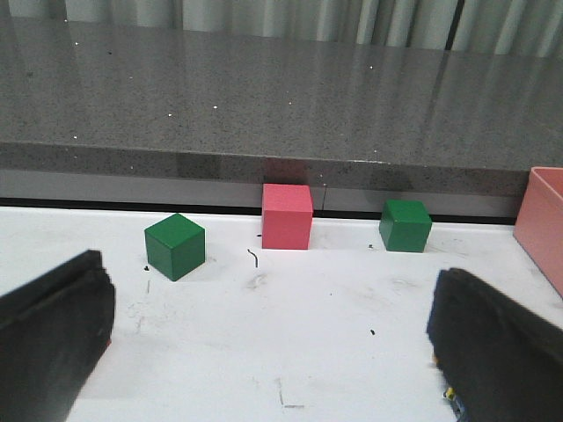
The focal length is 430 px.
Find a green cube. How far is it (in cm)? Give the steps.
Location: (174, 241)
Edges: (148, 261), (204, 231)
Span in the image = sqrt((204 - 148)^2 + (261 - 231)^2) = 64 px
True span: about 7.3 cm
Depth = focal length * true span / span in the image = 430 * 7.3 / 64 = 49.0 cm
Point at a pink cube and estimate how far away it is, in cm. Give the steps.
Location: (286, 202)
Edges: (287, 185), (287, 249)
Span in the image = 249 - 185 = 64 px
True span: about 8.1 cm
Depth = focal length * true span / span in the image = 430 * 8.1 / 64 = 54.4 cm
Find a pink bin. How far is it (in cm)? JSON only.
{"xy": [538, 230], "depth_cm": 54.3}
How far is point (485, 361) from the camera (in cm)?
8.1
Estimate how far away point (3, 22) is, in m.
0.979
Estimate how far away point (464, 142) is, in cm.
63.2
